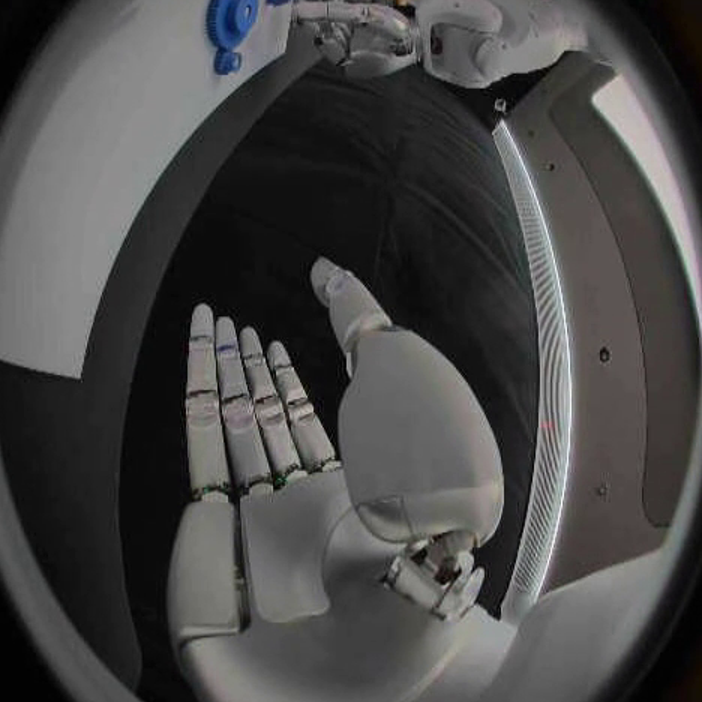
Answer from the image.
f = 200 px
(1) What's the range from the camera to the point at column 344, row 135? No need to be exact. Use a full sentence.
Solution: The picture puts the point at column 344, row 135 at a depth of 78 centimeters.
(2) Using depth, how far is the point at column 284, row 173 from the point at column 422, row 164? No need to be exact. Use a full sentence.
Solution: The distance of the point at column 284, row 173 from the point at column 422, row 164 is about 79 centimeters.
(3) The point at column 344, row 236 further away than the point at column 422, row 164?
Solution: nope
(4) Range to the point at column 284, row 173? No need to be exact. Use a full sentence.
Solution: From the lens, the point at column 284, row 173 is about 65 centimeters away.
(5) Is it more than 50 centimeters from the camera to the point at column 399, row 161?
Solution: yep
